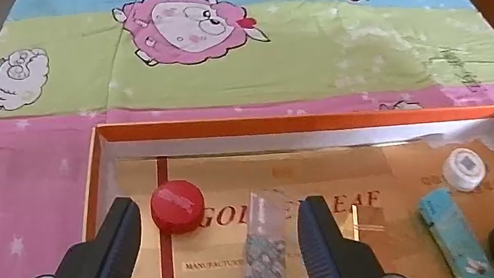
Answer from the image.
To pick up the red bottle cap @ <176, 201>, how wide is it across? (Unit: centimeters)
2.8
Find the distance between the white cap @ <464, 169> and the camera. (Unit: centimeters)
24.0
